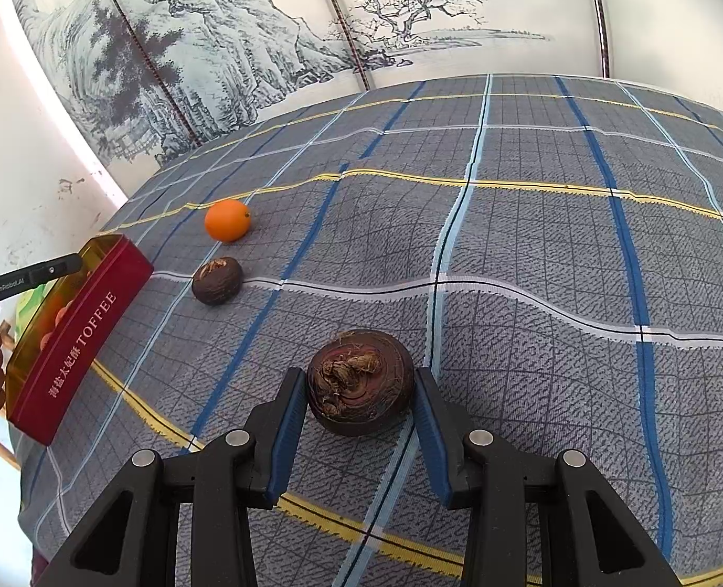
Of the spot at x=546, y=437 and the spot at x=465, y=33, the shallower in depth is the spot at x=546, y=437.
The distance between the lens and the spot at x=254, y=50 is fifty-three centimetres.
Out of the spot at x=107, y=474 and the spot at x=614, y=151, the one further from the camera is the spot at x=614, y=151.
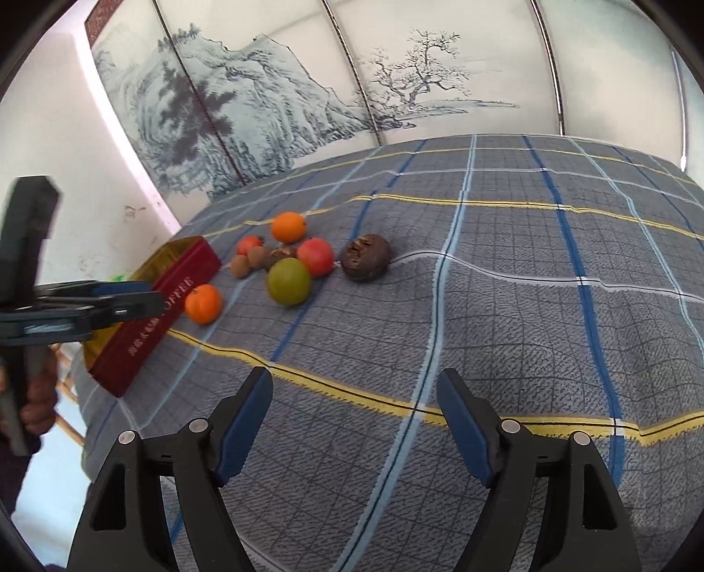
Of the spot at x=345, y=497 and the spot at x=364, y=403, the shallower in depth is the spot at x=345, y=497.
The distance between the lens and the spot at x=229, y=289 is twenty-eight centimetres.
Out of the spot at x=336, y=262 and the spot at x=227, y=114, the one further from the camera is the spot at x=227, y=114.
